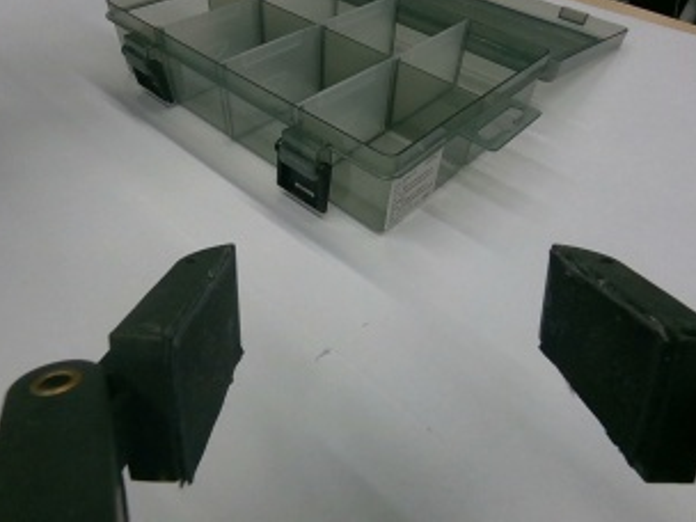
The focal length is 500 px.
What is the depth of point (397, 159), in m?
0.178
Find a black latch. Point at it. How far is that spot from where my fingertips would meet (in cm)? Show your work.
Where the fingertips would meet: at (388, 275), depth ≈ 11.2 cm
Black latch: at (301, 172), depth ≈ 20.2 cm
Forward = object depth - fingertip depth = 20.2 - 11.2 = 9.0 cm
Right of the fingertips ≈ -2.8 cm
Down from the fingertips ≈ -3.6 cm
Straight-line distance = √(forward² + right² + down²) = √(9.0² + (-2.8)² + (-3.6)²) = 10.1 cm
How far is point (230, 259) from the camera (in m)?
0.091
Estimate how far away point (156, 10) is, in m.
0.274
